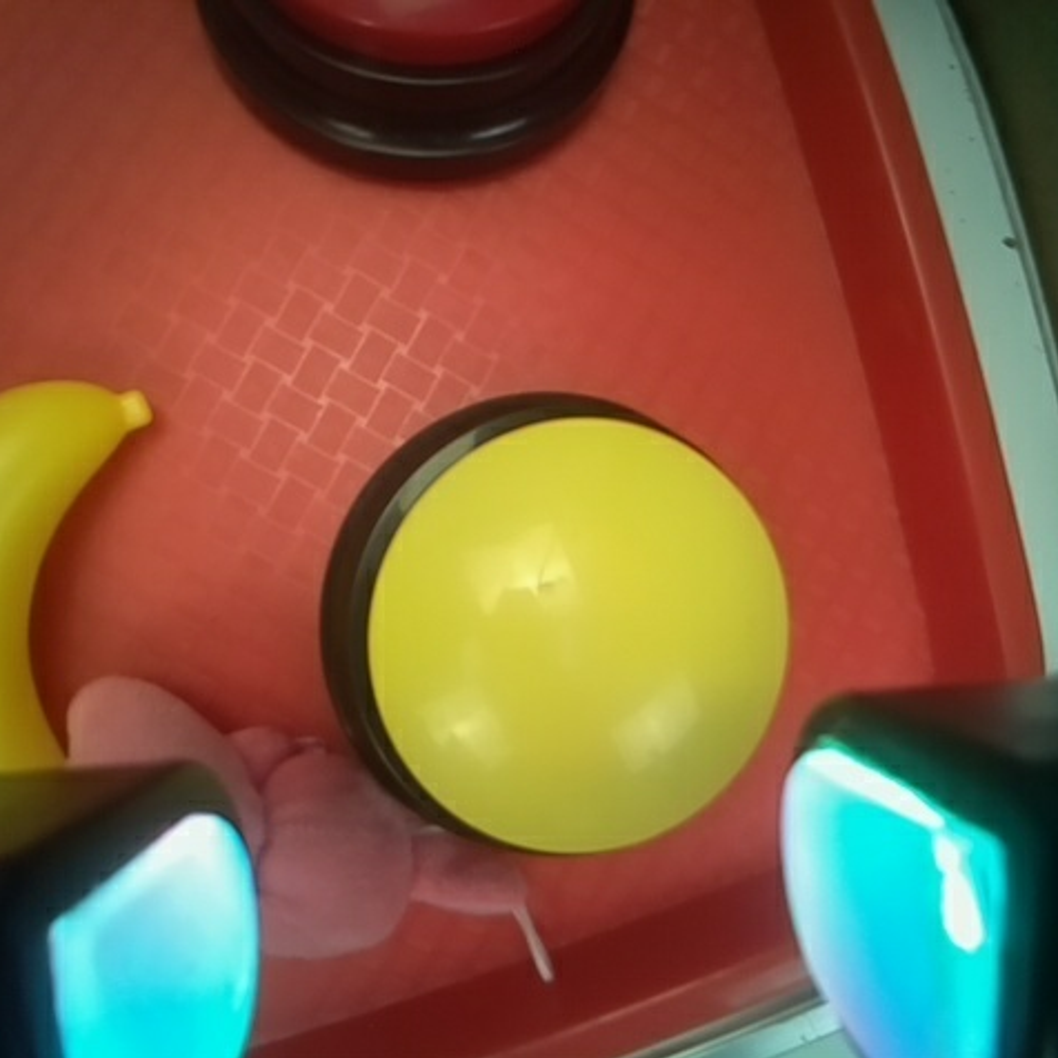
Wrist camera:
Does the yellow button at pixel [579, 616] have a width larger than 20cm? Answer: nope
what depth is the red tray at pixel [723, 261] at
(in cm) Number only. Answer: 15.5
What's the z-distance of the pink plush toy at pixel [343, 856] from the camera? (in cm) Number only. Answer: 12.1
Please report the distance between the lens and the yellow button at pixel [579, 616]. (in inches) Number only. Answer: 4.4
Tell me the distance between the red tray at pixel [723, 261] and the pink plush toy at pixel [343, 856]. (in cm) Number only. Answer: 13.9
